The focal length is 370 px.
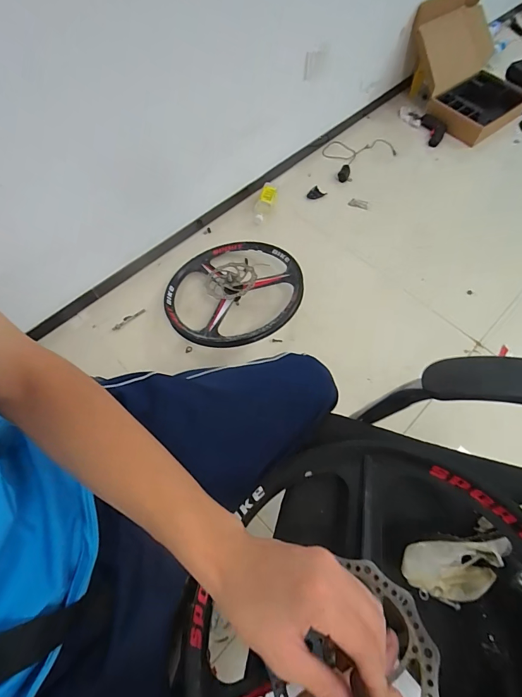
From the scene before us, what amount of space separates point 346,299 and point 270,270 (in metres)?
0.278

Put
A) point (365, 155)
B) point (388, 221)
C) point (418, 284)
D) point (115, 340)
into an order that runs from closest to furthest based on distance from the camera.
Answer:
point (115, 340) < point (418, 284) < point (388, 221) < point (365, 155)

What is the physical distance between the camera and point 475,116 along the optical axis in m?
1.561

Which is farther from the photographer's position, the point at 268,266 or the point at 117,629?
the point at 268,266

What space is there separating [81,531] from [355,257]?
3.798 feet

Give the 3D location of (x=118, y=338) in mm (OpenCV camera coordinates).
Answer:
(-429, -31, 1108)

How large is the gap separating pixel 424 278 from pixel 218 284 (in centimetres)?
68.2

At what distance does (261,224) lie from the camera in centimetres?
128.8

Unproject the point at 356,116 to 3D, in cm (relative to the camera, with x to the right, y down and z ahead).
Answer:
(42.0, -101.8, 161.3)

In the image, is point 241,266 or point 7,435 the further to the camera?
point 241,266

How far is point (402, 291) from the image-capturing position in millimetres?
1227

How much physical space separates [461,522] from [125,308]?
3.325 ft

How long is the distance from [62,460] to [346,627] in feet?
0.804

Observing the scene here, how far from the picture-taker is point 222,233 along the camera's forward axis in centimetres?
128.8

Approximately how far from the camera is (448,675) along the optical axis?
39.6cm

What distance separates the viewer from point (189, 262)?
1.207m

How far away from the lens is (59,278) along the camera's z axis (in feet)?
3.150

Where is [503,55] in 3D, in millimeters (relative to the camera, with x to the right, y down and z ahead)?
(1200, -1450, 1822)

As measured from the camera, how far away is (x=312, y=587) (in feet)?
0.759

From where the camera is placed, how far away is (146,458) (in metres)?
0.312

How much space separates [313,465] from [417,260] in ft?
3.271

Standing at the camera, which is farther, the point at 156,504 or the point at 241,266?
the point at 241,266

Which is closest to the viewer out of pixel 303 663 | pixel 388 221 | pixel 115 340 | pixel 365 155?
pixel 303 663
